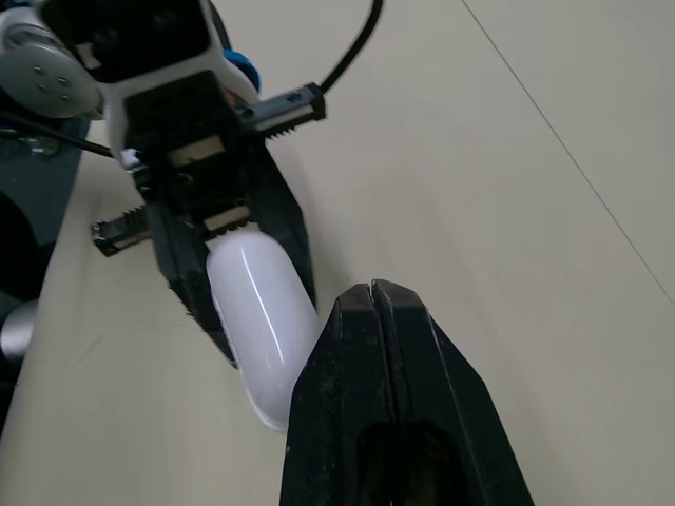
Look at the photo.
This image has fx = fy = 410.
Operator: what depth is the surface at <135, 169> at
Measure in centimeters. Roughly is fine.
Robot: 14 centimeters
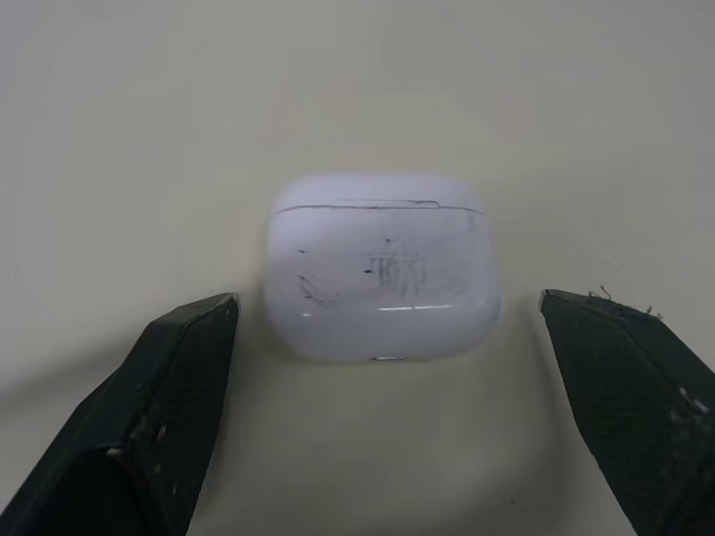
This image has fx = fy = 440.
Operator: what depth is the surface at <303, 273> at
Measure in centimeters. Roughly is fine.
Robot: 9 centimeters
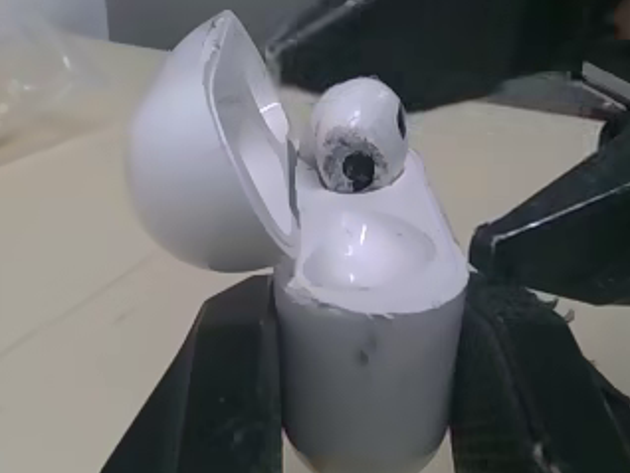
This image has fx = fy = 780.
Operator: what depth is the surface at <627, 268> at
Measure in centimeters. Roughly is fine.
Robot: 9 centimeters
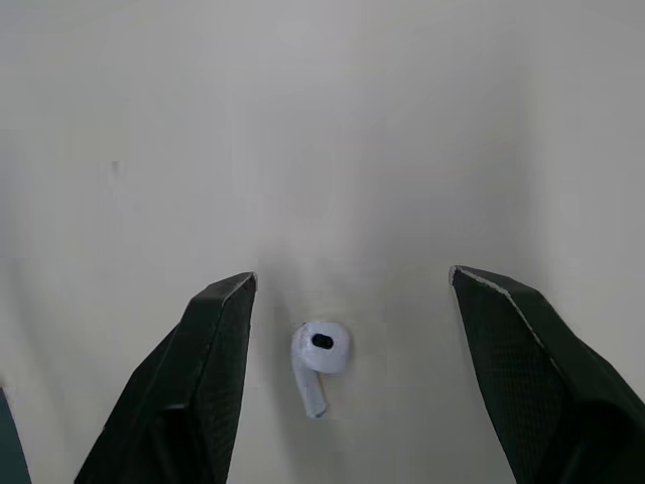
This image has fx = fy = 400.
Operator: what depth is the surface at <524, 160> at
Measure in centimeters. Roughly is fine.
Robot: 11 centimeters
